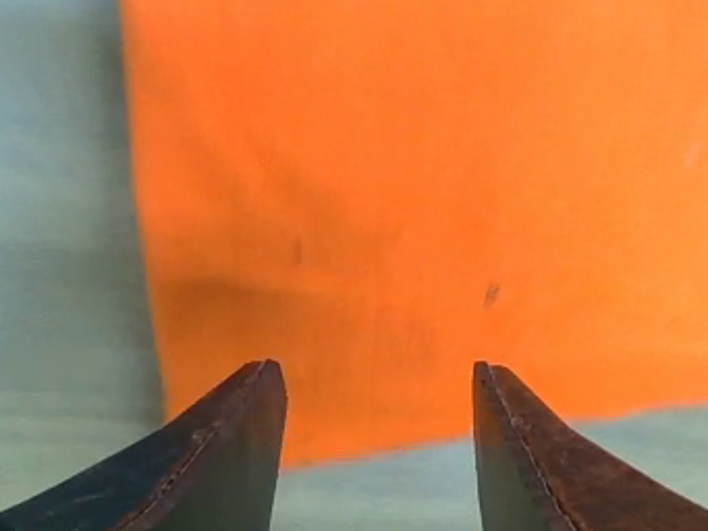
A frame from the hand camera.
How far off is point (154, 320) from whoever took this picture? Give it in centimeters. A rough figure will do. Point (154, 320) sits about 18 cm away.
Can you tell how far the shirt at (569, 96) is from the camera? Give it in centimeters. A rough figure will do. Depth: 19 cm.
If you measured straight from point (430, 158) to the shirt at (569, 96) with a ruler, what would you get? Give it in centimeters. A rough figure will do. approx 4 cm
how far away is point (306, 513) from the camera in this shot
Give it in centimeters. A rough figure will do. Somewhere near 21 cm.
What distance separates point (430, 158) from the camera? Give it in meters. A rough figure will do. I'd say 0.19 m.
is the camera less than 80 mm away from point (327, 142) nope
